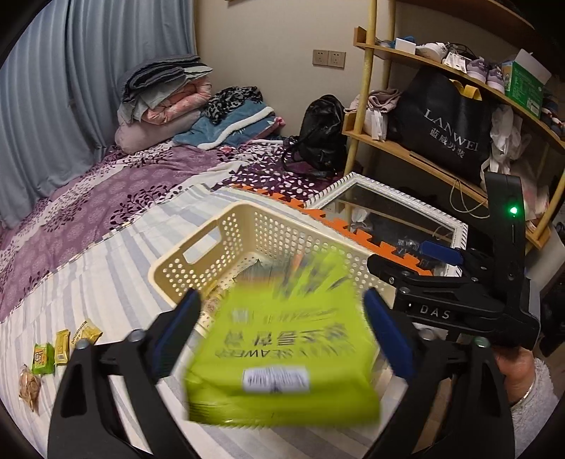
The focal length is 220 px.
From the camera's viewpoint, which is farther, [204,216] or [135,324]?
[204,216]

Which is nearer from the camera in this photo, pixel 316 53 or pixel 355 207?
pixel 355 207

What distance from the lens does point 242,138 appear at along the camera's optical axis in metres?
1.056

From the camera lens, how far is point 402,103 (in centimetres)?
51.1

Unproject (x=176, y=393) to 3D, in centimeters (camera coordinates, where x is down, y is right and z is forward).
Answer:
(21.5, -13.9, 20.5)

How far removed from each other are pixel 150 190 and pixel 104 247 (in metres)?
0.320

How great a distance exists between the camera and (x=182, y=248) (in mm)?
271

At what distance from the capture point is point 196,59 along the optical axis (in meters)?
0.918

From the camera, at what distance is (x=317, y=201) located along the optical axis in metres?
0.551

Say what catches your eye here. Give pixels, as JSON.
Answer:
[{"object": "lime-green salty seaweed bag", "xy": [282, 339]}, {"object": "cream basket", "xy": [197, 254]}]

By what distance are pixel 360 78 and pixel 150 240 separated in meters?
0.988

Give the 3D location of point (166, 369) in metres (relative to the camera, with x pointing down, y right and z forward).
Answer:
(0.053, -0.044, 0.063)

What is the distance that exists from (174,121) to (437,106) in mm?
1294

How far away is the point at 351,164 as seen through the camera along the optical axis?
706 mm

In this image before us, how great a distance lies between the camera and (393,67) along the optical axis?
57.5cm

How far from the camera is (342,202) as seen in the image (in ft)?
1.815

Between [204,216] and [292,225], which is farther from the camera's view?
[204,216]

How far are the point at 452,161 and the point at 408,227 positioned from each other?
26.2 centimetres
